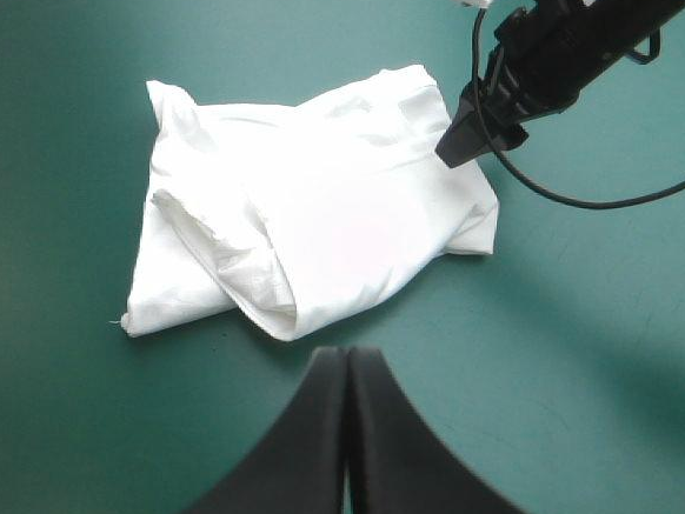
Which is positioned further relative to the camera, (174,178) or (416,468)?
(174,178)

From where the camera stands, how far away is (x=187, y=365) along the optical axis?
432 millimetres

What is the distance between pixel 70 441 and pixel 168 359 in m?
0.082

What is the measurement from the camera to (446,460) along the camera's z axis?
0.256 feet

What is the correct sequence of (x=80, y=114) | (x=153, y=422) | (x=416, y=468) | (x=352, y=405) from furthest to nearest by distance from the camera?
1. (x=80, y=114)
2. (x=153, y=422)
3. (x=352, y=405)
4. (x=416, y=468)

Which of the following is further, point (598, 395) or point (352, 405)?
point (598, 395)

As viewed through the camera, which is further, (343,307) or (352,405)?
(343,307)

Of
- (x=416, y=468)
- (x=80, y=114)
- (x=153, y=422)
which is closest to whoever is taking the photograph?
(x=416, y=468)

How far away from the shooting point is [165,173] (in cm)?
45.9

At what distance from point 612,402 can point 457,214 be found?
179mm

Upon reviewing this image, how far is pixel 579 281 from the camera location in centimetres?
46.8

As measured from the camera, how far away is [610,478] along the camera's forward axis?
0.409m

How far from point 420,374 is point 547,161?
227 millimetres

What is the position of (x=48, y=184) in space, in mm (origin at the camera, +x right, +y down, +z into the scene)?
(-246, -61, 491)

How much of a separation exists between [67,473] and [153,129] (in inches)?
11.16

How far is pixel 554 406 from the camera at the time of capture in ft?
1.402

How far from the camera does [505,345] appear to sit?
44.5 centimetres

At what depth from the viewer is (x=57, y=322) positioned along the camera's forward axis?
1.450 feet

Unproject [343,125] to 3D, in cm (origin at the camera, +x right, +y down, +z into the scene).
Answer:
(0.1, -11.4, 49.9)

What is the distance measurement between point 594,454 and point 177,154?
1.255 ft

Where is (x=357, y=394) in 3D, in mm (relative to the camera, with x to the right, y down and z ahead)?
(2, 23, 96)

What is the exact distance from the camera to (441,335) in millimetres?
446

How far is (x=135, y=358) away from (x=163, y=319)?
0.037m
